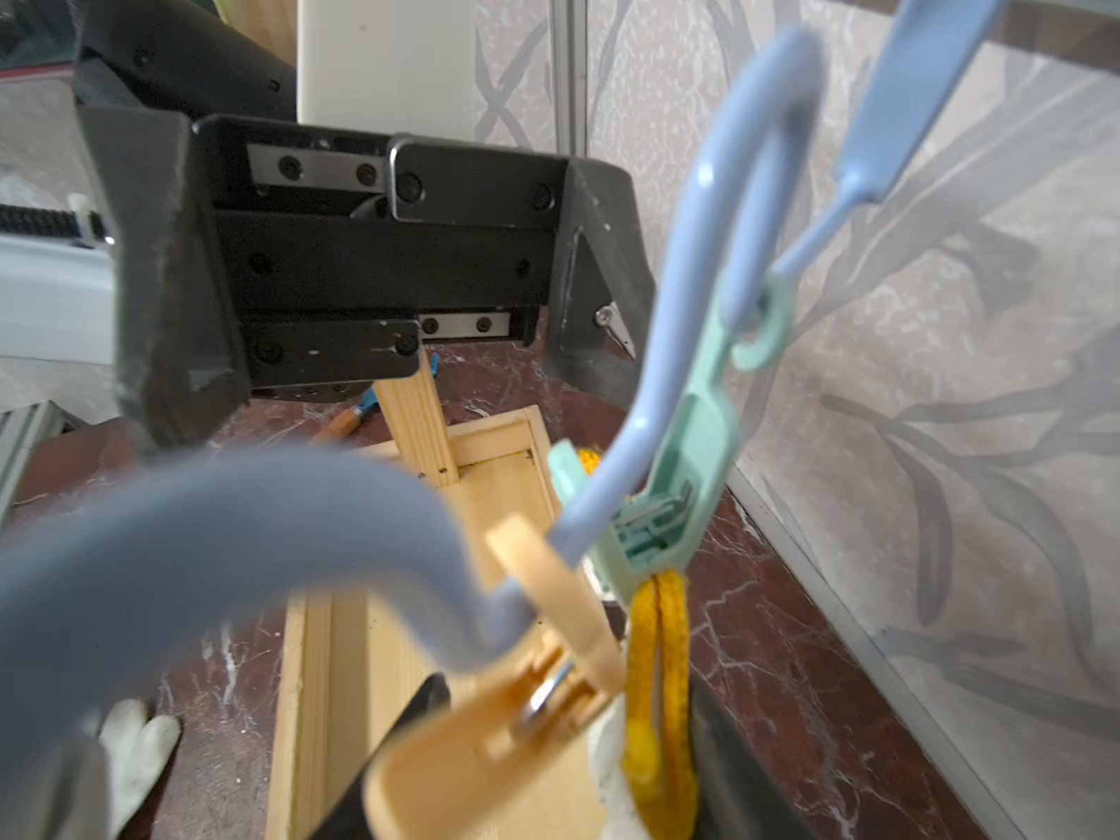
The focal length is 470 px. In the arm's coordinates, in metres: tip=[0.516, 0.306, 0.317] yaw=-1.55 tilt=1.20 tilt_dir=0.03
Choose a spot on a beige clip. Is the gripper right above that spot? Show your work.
Beige clip: pixel (464, 759)
Where the gripper would land: (577, 824)
Error right in the image ~ -0.012 m
Error up in the image ~ -0.015 m (measured in the arm's xy plane; from this camera angle, the point appears above the landing spot)
Image right, in the arm's axes = (cos(yaw), sin(yaw)) = (cos(-1.55), sin(-1.55)) = (0.021, -1.000)
Image up, in the arm's axes = (-sin(yaw), cos(yaw)) = (1.000, 0.021)
Move = error right * image right + error up * image up = -0.012 * (0.021, -1.000) + (-0.015) * (1.000, 0.021) = (-0.015, 0.012) m
New position = tip + move = (0.516, 0.306) + (-0.015, 0.012) = (0.501, 0.318) m
Distance to move = sqrt((-0.015)**2 + 0.012**2) = 0.019 m
Lined up (within 0.02 m)? 0.019 < 0.02, so yes
